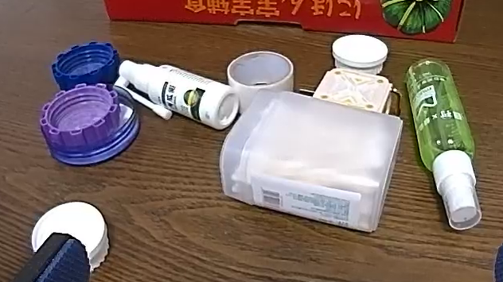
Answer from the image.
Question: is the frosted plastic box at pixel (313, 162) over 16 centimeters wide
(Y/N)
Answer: N

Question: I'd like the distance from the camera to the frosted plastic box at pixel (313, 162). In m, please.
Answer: ~0.231 meters

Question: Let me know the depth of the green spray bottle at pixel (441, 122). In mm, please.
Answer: ~267 millimeters

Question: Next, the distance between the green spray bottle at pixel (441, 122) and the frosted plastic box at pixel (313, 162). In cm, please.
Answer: ~8.4 centimeters

